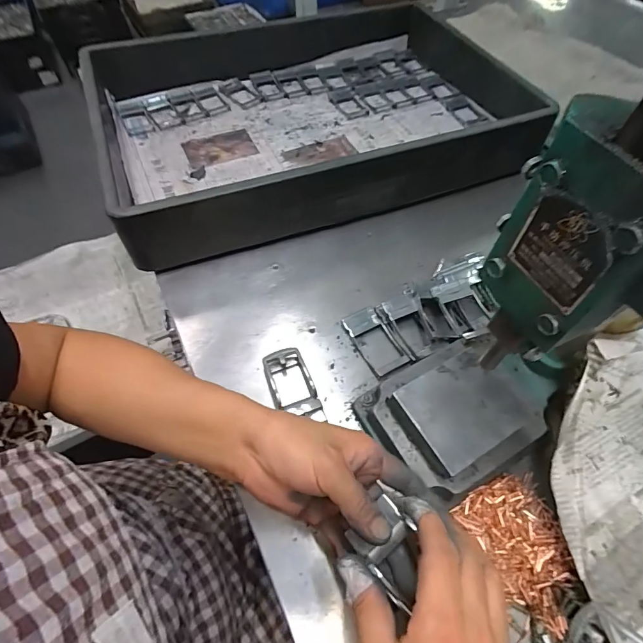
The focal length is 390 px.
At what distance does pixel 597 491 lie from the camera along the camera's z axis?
30.1 cm

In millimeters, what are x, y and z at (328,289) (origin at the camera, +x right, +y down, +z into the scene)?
(8, -34, 413)

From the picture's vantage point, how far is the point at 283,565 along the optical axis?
0.279 metres

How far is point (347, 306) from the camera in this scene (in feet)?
1.302

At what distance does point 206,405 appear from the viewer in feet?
0.874

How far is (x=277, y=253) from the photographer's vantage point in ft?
1.456

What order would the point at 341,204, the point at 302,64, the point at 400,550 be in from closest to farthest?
1. the point at 400,550
2. the point at 341,204
3. the point at 302,64

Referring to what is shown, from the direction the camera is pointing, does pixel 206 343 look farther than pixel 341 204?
No

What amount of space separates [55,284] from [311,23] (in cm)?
59.3

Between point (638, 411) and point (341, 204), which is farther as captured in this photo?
point (341, 204)

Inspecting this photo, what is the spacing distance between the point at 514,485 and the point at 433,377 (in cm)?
11.1

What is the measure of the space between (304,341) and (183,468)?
243 mm

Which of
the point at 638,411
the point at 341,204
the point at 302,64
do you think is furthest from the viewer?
the point at 302,64

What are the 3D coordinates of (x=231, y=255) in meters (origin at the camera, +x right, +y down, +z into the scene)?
(-0.101, -0.074, 0.438)

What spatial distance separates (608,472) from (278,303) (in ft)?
1.088

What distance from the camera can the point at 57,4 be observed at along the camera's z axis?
1.632 m

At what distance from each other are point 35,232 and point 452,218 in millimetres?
1965

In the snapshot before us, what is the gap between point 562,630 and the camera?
253 millimetres

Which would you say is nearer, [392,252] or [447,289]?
[447,289]

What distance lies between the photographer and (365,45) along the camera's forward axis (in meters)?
0.647

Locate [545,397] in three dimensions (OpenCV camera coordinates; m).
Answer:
(0.191, 0.065, 0.321)

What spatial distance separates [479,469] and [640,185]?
8.87 inches

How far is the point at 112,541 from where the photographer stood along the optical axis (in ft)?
0.769
